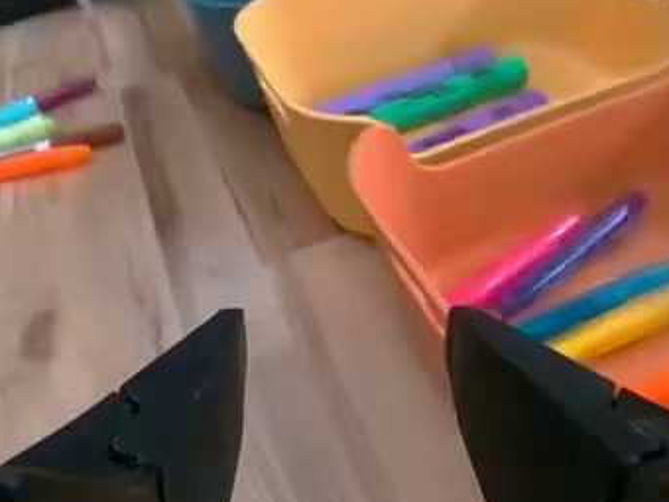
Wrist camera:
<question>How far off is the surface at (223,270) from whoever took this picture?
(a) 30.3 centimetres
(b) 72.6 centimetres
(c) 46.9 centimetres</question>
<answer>a</answer>
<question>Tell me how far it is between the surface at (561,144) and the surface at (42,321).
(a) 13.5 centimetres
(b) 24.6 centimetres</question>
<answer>b</answer>
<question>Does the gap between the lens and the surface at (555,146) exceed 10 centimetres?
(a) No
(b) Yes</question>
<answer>b</answer>
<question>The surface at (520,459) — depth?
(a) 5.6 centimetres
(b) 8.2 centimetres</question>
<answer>b</answer>
